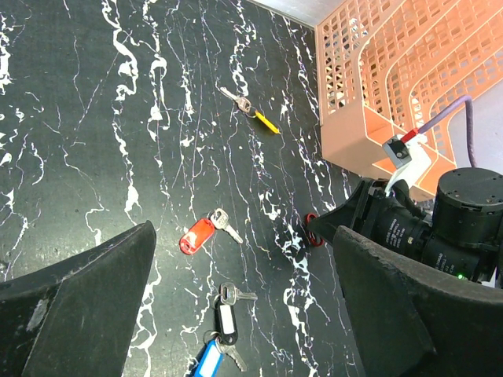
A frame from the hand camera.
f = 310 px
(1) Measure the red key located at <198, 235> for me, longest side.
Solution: about 4.8 centimetres
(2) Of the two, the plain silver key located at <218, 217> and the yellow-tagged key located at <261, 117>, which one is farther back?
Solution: the yellow-tagged key
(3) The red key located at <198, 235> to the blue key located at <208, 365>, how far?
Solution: about 13.3 centimetres
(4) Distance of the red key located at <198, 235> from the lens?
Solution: about 34.8 centimetres
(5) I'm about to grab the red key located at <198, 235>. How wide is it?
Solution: about 2.1 centimetres
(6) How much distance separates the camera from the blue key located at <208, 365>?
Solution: about 30.7 centimetres
